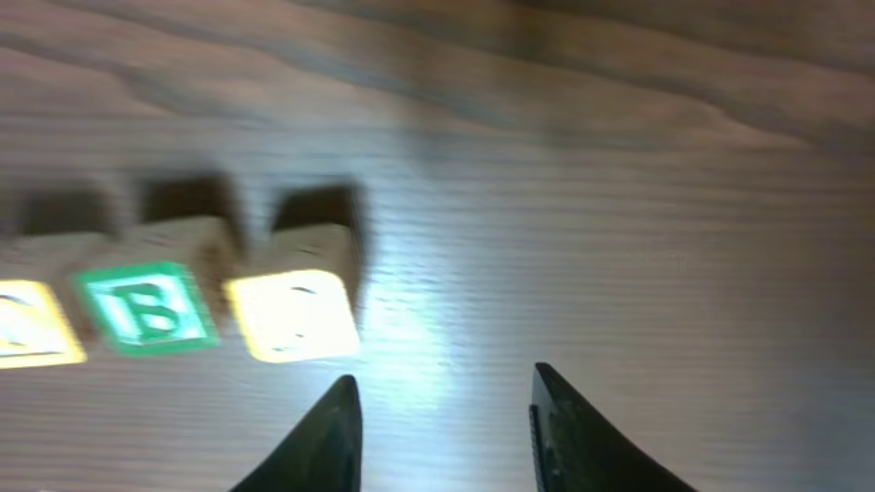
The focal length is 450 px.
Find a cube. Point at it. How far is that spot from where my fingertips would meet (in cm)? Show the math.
Where the fingertips would meet: pixel (431, 406), depth ≈ 9.5 cm
Cube: pixel (293, 289), depth ≈ 12.2 cm
Ahead = object depth − fingertip depth = 12.2 − 9.5 = 2.7 cm
Right of the fingertips ≈ -3.8 cm
Down from the fingertips ≈ -2.2 cm
Total distance = √(ahead² + right² + down²) = √(2.7² + (-3.8)² + (-2.2)²) = 5.2 cm
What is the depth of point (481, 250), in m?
0.155
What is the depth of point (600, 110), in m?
0.134
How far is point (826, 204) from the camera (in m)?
0.152
